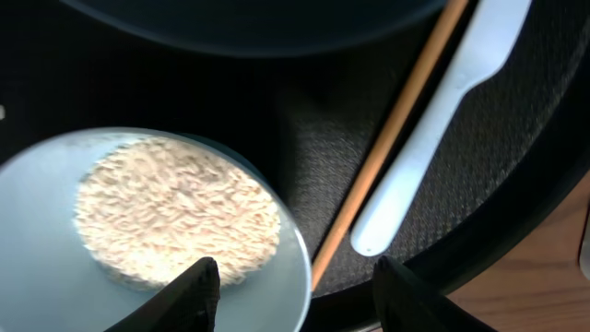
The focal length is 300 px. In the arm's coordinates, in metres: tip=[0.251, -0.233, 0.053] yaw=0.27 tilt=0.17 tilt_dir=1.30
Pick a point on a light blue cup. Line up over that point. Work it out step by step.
Light blue cup: at (60, 296)
Spot straight below the gripper: (285, 197)
Error right in the image ≈ -0.099 m
Error up in the image ≈ -0.033 m
Image right, in the arm's axes = (cos(yaw), sin(yaw)) = (cos(0.27), sin(0.27)) = (0.964, 0.267)
Image up, in the arm's axes = (-sin(yaw), cos(yaw)) = (-0.267, 0.964)
Move = error right * image right + error up * image up = -0.099 * (0.964, 0.267) + (-0.033) * (-0.267, 0.964) = (-0.087, -0.058) m
Target = tip + move = (0.251, -0.233) + (-0.087, -0.058) = (0.164, -0.291) m
Distance to move = sqrt((-0.087)^2 + (-0.058)^2) = 0.105 m
Already lined up (within 0.02 m)? 0.105 >= 0.02, so no
